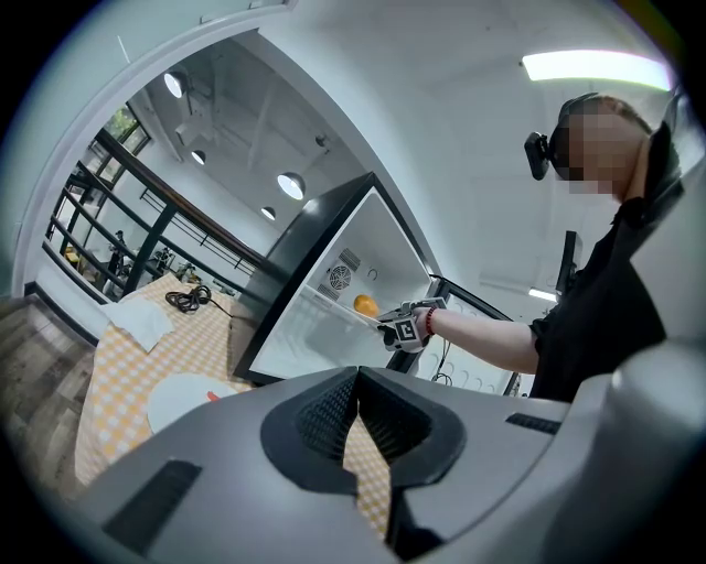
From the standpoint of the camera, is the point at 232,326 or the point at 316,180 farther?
the point at 316,180

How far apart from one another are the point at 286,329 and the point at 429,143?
2.42 m

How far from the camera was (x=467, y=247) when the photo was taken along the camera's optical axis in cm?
270.9

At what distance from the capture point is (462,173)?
2.02m

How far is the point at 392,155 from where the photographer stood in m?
1.29

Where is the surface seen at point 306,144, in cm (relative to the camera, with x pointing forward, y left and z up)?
(230.8, 84.0, 238.0)

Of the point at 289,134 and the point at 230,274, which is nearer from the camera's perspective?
the point at 289,134

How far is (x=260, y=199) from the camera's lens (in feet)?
12.21

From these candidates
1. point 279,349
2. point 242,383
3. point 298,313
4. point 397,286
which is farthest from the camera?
point 397,286

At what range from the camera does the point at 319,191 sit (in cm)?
325.3

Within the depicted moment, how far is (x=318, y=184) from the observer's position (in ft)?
10.22

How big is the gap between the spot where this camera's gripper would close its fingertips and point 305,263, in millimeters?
201

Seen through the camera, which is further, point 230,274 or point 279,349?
point 230,274

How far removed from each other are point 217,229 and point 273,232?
3.84m

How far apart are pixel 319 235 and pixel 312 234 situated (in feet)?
0.11

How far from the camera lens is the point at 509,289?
3303 millimetres

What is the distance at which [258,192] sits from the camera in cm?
353.5

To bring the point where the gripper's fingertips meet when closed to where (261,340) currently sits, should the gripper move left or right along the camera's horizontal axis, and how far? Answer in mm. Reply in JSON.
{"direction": "left", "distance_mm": 163}

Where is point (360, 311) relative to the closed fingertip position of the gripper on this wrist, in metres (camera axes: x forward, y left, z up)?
(0.373, -0.007, -0.029)

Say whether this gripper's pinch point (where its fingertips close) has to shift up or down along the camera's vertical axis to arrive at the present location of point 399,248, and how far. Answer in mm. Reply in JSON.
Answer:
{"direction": "up", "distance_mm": 153}

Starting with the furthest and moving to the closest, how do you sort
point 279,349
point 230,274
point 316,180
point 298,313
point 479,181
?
point 230,274, point 316,180, point 479,181, point 298,313, point 279,349

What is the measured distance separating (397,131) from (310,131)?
63.66 inches

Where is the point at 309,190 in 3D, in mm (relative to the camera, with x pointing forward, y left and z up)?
(3311, 1004, 2054)

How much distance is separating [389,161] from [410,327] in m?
1.53

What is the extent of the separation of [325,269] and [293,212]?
4088mm

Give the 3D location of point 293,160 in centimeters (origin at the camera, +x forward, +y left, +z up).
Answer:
(267.5, 117.9, 237.8)

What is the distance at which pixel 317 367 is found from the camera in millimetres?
419
